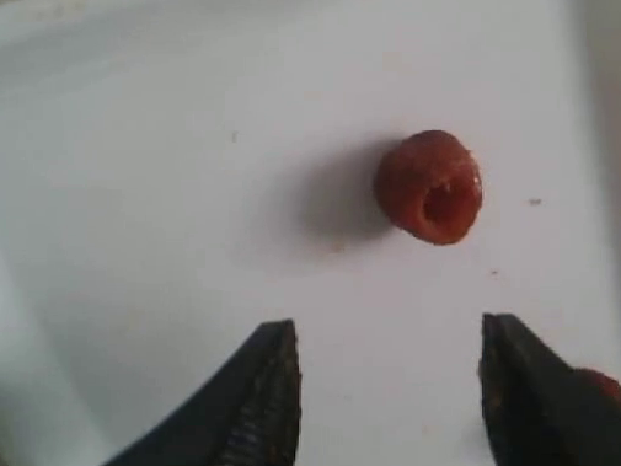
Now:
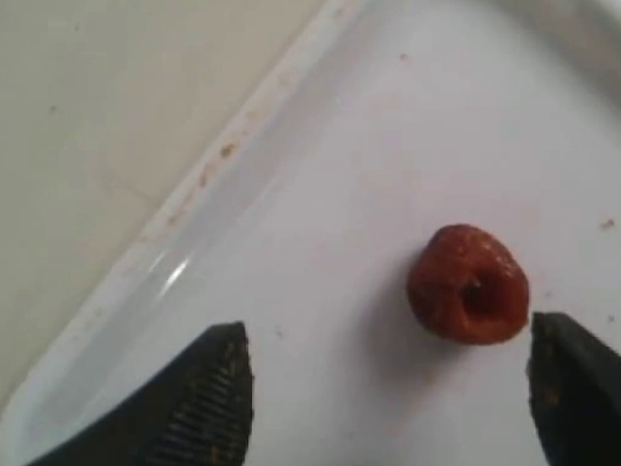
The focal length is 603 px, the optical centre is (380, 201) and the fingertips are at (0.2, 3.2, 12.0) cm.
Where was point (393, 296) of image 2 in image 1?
[353, 164]
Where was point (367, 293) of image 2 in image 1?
[334, 149]
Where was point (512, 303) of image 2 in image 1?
[461, 218]
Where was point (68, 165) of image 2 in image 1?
out of view
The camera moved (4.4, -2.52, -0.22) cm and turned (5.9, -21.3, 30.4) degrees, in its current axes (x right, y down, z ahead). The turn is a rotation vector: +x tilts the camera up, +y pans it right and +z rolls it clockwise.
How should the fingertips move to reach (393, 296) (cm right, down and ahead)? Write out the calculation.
Match in image 1: (353, 164)
Lens distortion: small
Without the rotation = (353, 164) rotated by (-5.9, 21.3, -30.4) degrees = (574, 183)
Parallax in x = 574 − 393 = 181 px
Pixels from centre = 574 − 380 = 194 px
Depth = (focal length × move right − pixels from centre × move ahead) / parallax = (603 × 4.4 − 194 × (-0.22)) / 181 = (2653.2 − (-42.68)) / 181 = 2695.88 / 181 = 14.9 cm
Right of the camera = (x − centre x) × depth / focal length = (393 − 380) × 14.9 / 603 = 0.3 cm
Down from the camera = (y − centre y) × depth / focal length = (296 − 201) × 14.9 / 603 = 2.3 cm
From the fingertips = (right, down, depth) − fingertips = (0.3, 2.3, 14.9) − (0.2, 3.2, 12.0) = (0.1, -0.9, 2.9) cm
Would closing now pinch that exact spot? no
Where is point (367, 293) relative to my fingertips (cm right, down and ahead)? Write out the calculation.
Match in image 1: (334, 149)
Lens distortion: small
Without the rotation = (334, 149) rotated by (-5.9, 21.3, -30.4) degrees = (548, 180)
Parallax in x = 548 − 367 = 181 px
Pixels from centre = 548 − 380 = 168 px
Depth = (focal length × move right − pixels from centre × move ahead) / parallax = (603 × 4.4 − 168 × (-0.22)) / 181 = (2653.2 − (-36.96)) / 181 = 2690.16 / 181 = 14.9 cm
Right of the camera = (x − centre x) × depth / focal length = (367 − 380) × 14.9 / 603 = -0.3 cm
Down from the camera = (y − centre y) × depth / focal length = (293 − 201) × 14.9 / 603 = 2.3 cm
From the fingertips = (right, down, depth) − fingertips = (-0.3, 2.3, 14.9) − (0.2, 3.2, 12.0) = (-0.5, -0.9, 2.9) cm
Would closing now pinch that exact spot? no
